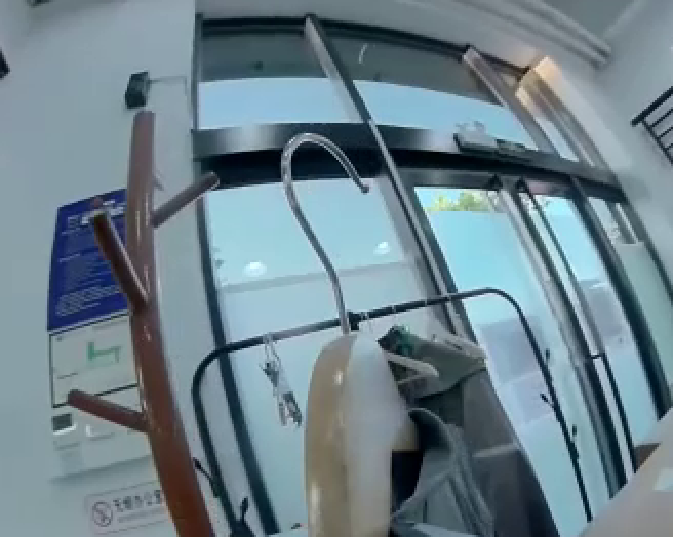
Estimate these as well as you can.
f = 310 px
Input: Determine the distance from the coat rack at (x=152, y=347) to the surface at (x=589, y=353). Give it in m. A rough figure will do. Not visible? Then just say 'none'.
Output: 1.9m.
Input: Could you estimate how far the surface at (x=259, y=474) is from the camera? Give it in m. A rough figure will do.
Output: 0.8m.
